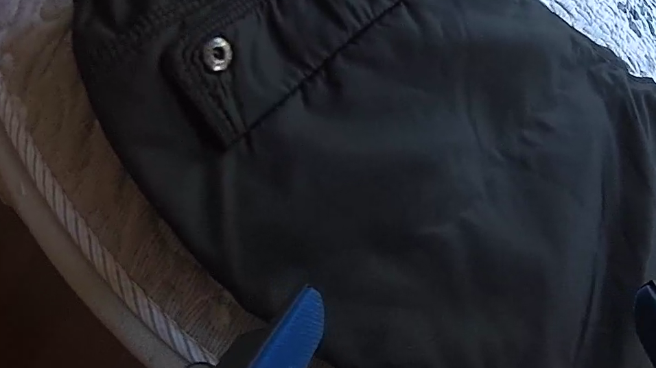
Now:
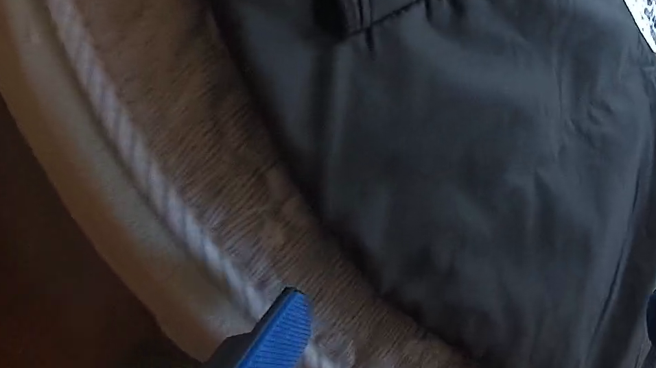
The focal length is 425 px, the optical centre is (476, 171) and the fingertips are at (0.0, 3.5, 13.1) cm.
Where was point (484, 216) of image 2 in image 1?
[405, 272]
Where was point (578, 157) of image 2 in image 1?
[512, 185]
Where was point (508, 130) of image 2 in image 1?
[412, 186]
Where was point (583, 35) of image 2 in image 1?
[491, 62]
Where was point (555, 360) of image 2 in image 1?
out of view
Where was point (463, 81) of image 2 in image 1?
[353, 151]
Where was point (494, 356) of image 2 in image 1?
out of view
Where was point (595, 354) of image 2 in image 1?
out of view
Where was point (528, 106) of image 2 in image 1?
[436, 152]
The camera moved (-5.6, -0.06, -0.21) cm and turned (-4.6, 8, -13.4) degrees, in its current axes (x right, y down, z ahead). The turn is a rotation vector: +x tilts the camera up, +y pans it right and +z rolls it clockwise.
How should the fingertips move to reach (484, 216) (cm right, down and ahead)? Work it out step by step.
Same point in image 1: (405, 272)
Lens distortion: small
Corrected for the turn = (405, 272) rotated by (4.6, -8, 13.4) degrees = (326, 213)
Parallax in x = 326 - 484 = -158 px
Pixels from centre = 326 - 476 = -150 px
Depth = (focal length * move right - pixels from centre * move ahead) / parallax = (425 * (-5.6) - (-150) * (-0.21)) / (-158) = (-2380 - 31.5) / (-158) = -2411.5 / (-158) = 15.3 cm
Right of the camera = (x - centre x) * depth / focal length = (484 - 476) * 15.3 / 425 = 0.3 cm
Down from the camera = (y - centre y) * depth / focal length = (216 - 171) * 15.3 / 425 = 1.6 cm
From the fingertips = (right, down, depth) - fingertips = (0.3, 1.6, 15.3) - (0.0, 3.5, 13.1) = (0.3, -1.9, 2.2) cm
Would closing now pinch that exact spot? no
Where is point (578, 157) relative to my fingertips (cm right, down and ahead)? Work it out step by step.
Same point in image 1: (512, 185)
Lens distortion: small
Corrected for the turn = (512, 185) rotated by (4.6, -8, 13.4) degrees = (453, 152)
Parallax in x = 453 - 578 = -125 px
Pixels from centre = 453 - 476 = -23 px
Depth = (focal length * move right - pixels from centre * move ahead) / parallax = (425 * (-5.6) - (-23) * (-0.21)) / (-125) = (-2380 - 4.83) / (-125) = -2384.83 / (-125) = 19.1 cm
Right of the camera = (x - centre x) * depth / focal length = (578 - 476) * 19.1 / 425 = 4.6 cm
Down from the camera = (y - centre y) * depth / focal length = (157 - 171) * 19.1 / 425 = -0.6 cm
From the fingertips = (right, down, depth) - fingertips = (4.6, -0.6, 19.1) - (0.0, 3.5, 13.1) = (4.6, -4.1, 6.0) cm
Would closing now pinch that exact spot? no
